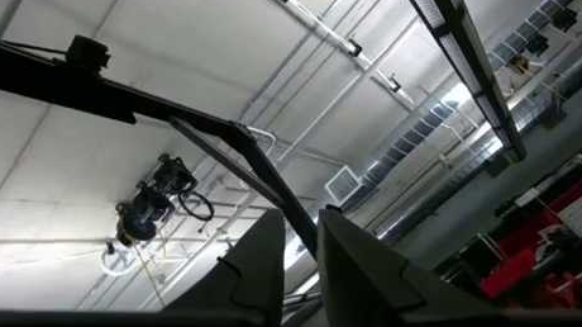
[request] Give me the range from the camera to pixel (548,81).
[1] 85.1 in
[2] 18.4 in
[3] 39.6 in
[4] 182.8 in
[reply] 4
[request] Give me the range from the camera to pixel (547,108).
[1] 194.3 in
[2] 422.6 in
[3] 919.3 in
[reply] 1
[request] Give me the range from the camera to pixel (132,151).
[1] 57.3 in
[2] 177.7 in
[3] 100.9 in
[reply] 3
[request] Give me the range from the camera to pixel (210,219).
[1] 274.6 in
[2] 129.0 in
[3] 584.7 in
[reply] 2
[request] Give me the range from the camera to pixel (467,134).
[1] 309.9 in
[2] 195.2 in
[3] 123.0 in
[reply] 2
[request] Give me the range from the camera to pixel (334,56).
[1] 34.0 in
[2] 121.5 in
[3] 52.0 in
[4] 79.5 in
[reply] 2
